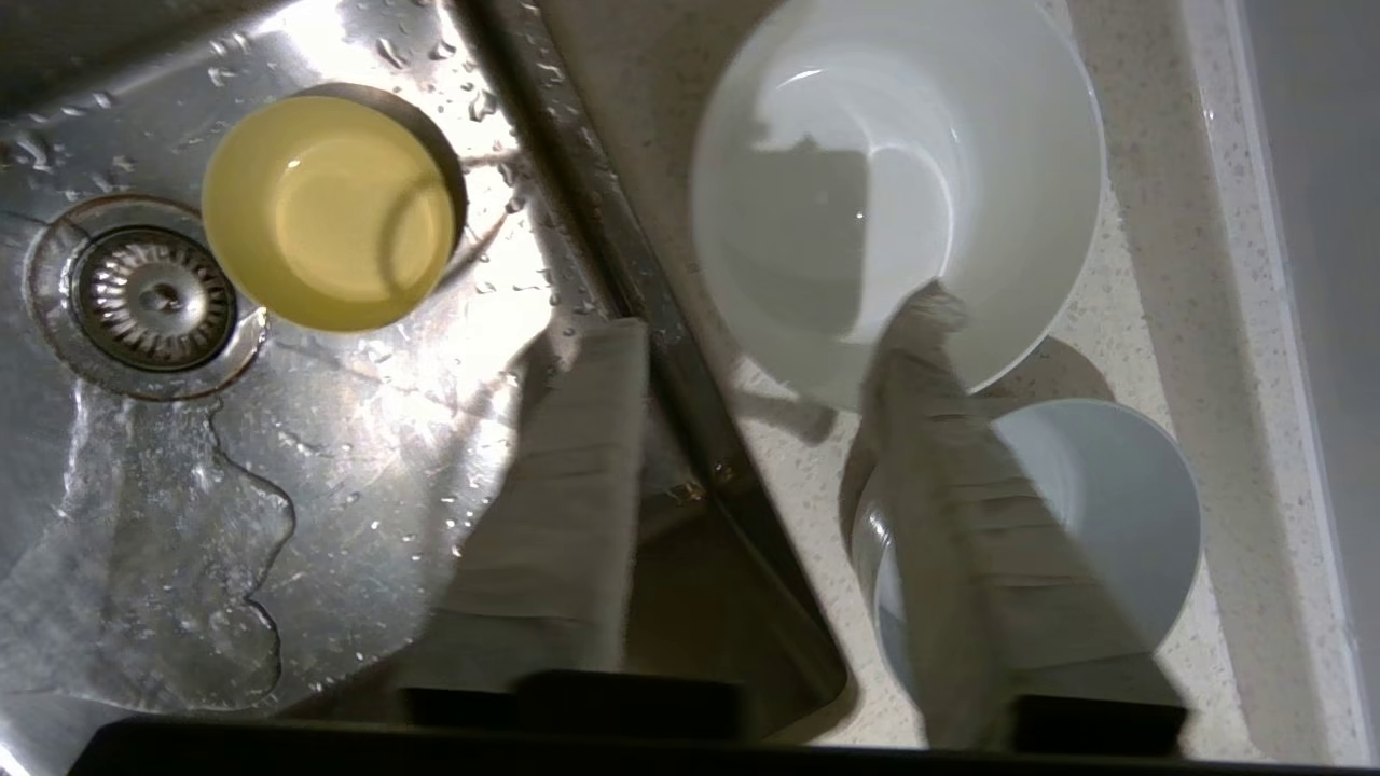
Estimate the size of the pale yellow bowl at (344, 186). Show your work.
Actual span ≈ 14.0 cm
Opposite edges: (270, 310), (399, 97)
Span in the image = √((399 − 270)² + (310 − 97)²) = 249 px
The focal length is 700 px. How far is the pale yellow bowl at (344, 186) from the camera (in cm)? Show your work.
Distance = focal length × actual span ÷ span in the image = 700 × 14.0 ÷ 249 = 39.4 cm
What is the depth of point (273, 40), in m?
0.375
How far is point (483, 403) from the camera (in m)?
0.444
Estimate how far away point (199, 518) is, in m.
0.437
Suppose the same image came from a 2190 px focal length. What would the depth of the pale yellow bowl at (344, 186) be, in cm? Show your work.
Distance = focal length × actual span ÷ span in the image = 2190 × 14.0 ÷ 249 = 123.1 cm
